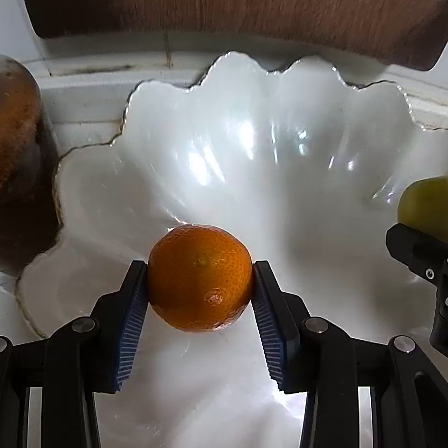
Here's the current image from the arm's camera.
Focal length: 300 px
Turning the camera which way, right or left, would fail to move the white scalloped bowl @ x=299, y=162 toward the centre of the frame?
Answer:
left
Starting from the middle of the photo, should the arm slide left or right to avoid the white scalloped bowl @ x=299, y=162?
Answer:
left
